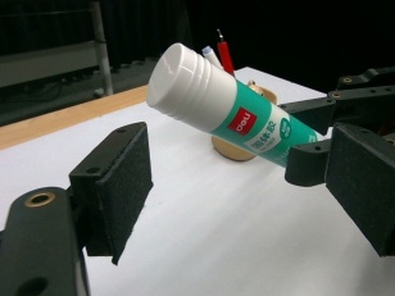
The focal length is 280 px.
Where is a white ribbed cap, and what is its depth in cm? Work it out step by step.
Location: (181, 79)
Endpoints: (177, 118), (206, 62)
Apparent size = √((206 − 177)² + (118 − 62)²) = 63 px
Actual size ≈ 2.2 cm
Depth = focal length × actual size / apparent size = 280 × 2.2 / 63 = 9.8 cm
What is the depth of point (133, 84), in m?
2.19
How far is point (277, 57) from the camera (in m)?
1.21
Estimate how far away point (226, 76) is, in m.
0.10
